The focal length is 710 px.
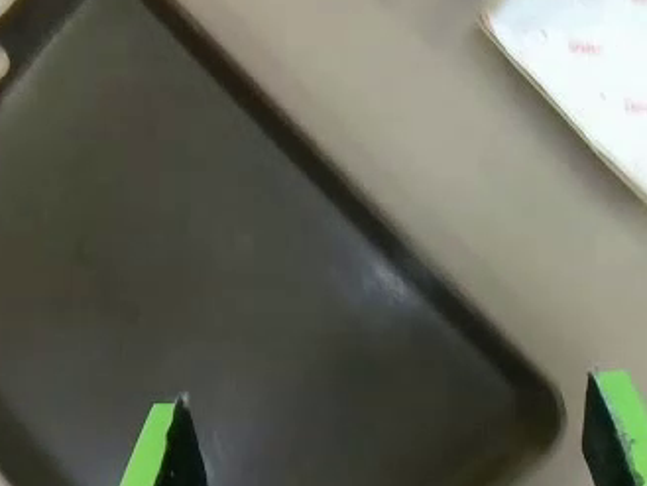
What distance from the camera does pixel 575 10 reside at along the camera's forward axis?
34.0 centimetres

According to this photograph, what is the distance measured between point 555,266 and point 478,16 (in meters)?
0.14

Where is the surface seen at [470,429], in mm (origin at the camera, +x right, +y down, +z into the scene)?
(76, 100, 363)

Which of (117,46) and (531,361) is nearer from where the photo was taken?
(531,361)

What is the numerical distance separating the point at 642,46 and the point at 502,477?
0.770ft

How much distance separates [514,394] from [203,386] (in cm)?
16.9

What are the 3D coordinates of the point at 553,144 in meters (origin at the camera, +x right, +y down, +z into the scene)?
(0.118, -0.050, 0.350)

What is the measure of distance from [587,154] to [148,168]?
0.24m

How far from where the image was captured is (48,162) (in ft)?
1.34

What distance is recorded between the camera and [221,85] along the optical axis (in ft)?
1.25

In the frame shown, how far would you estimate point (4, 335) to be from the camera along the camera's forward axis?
0.42 metres

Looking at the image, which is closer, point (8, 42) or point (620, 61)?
point (620, 61)

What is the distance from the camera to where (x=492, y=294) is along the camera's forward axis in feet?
1.18

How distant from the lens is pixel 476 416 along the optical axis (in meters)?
0.36

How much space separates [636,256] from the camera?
1.128 feet

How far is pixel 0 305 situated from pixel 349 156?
24.0cm

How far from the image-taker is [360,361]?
1.219ft

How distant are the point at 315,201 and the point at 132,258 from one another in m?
0.11

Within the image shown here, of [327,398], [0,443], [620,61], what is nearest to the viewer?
[620,61]

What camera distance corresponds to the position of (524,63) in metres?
0.31

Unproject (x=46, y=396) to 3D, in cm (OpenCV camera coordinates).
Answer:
(-17.3, 9.7, 41.7)

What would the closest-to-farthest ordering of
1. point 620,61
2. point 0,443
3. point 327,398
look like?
point 620,61
point 327,398
point 0,443
